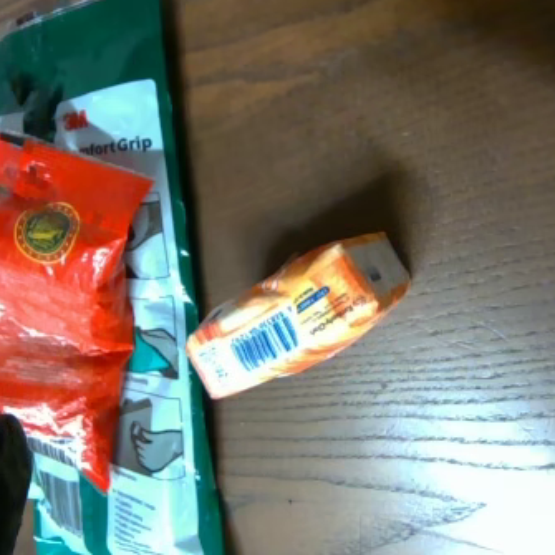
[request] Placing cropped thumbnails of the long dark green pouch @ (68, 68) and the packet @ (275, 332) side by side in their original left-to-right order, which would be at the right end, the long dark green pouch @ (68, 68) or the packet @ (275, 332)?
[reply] the packet
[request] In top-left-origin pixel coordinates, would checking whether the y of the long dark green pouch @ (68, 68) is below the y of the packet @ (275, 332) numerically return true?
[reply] yes
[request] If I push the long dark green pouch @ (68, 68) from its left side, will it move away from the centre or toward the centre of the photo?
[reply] toward the centre
